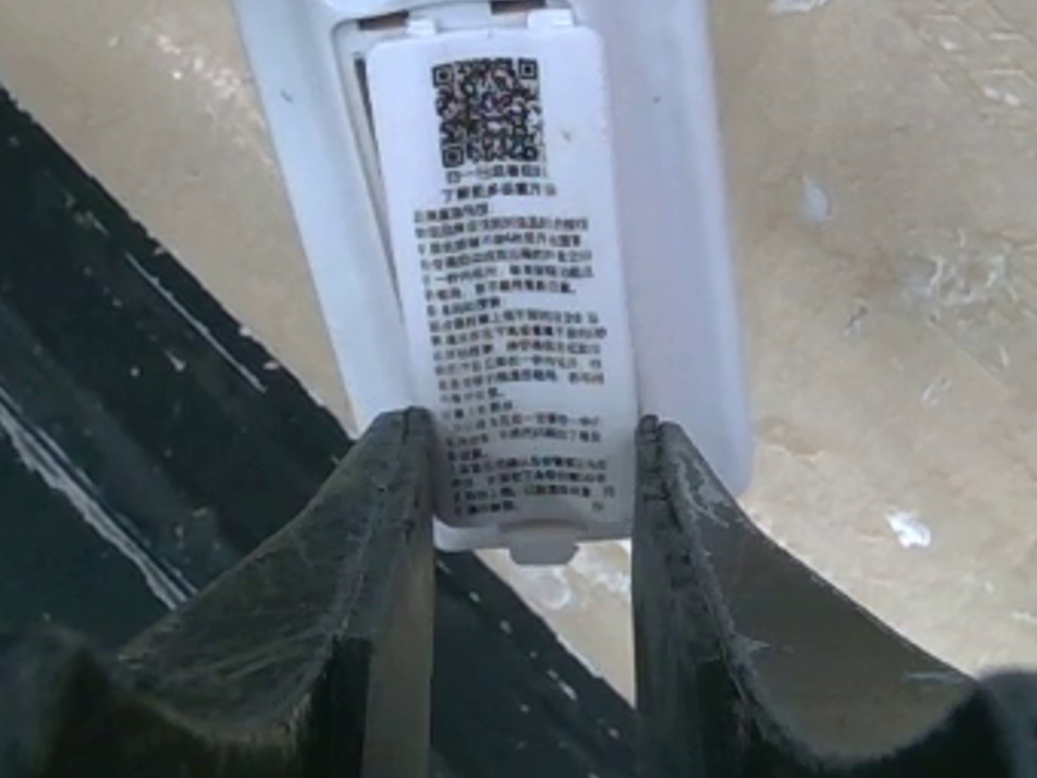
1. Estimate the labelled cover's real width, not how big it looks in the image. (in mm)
24 millimeters.
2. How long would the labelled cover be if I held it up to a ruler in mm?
60 millimeters.
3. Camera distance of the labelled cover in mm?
138 millimeters.
